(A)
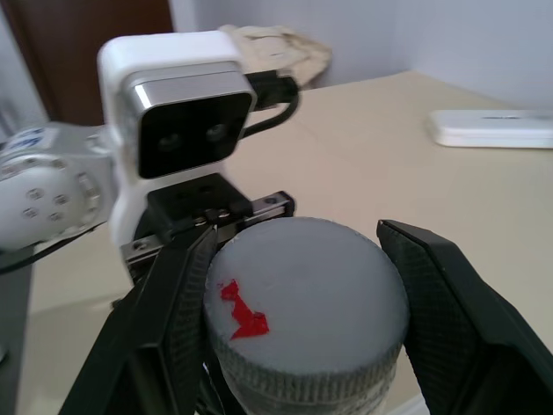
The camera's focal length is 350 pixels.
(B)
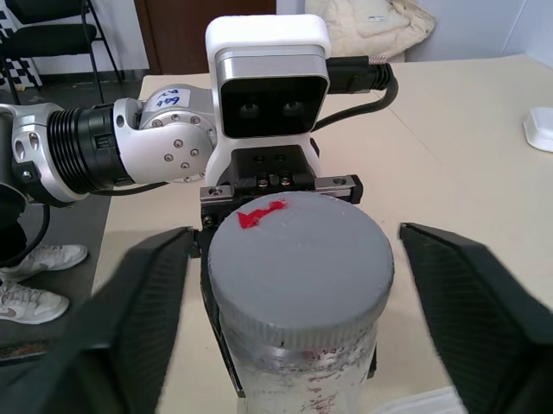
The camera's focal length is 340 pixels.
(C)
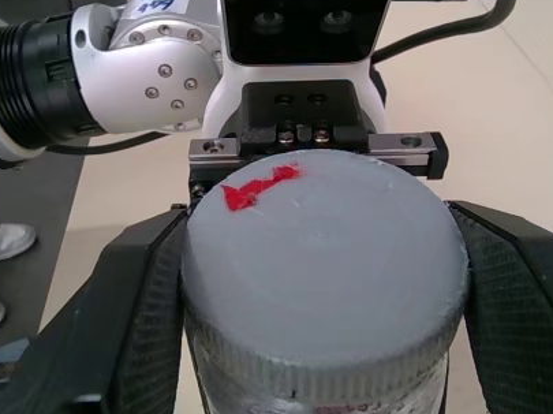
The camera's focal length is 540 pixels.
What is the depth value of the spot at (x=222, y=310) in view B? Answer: 3.3 inches
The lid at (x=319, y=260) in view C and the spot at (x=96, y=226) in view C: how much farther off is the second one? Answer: 10.3 inches
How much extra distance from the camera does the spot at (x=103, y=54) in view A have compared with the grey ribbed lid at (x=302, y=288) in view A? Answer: 1.1 inches
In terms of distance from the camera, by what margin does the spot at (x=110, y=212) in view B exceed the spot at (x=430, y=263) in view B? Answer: 10.9 inches
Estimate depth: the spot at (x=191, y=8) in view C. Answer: 8.5 inches
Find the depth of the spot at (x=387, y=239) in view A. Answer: 3.7 inches
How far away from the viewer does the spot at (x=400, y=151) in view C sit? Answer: 5.9 inches
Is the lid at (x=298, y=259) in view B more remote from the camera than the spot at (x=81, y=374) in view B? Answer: yes
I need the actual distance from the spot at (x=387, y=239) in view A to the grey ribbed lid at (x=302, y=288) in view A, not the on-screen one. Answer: 1.2 inches
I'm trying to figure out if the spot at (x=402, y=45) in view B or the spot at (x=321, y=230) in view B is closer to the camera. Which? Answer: the spot at (x=321, y=230) in view B
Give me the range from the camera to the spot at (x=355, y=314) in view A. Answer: 2.9 inches
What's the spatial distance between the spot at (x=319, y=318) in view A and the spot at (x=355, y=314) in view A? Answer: 0.3 inches
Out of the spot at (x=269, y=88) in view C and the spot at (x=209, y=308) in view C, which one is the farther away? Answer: the spot at (x=269, y=88) in view C
